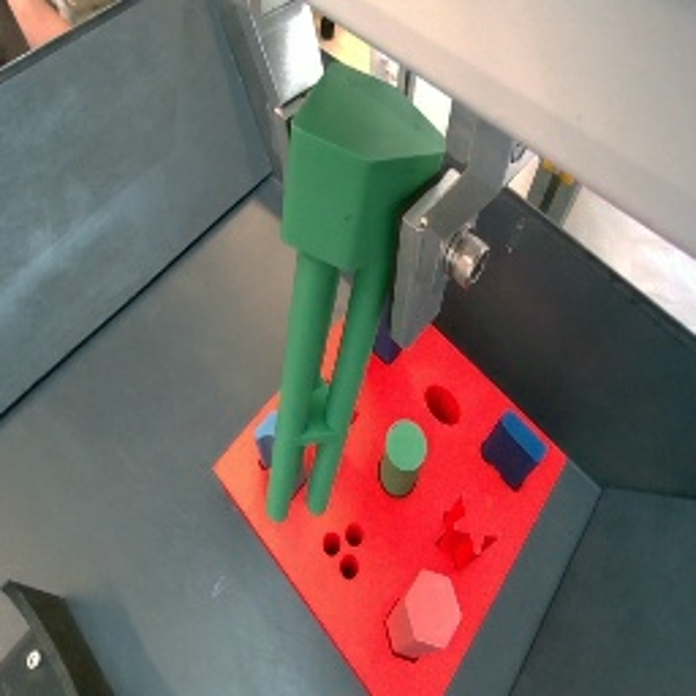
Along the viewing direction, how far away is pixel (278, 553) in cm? 35.3 cm
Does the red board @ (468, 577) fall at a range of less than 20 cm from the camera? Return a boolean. False
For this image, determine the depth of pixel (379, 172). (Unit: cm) 10.8 cm
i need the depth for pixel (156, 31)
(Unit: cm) 50.7 cm
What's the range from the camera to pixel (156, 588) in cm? 38.6 cm
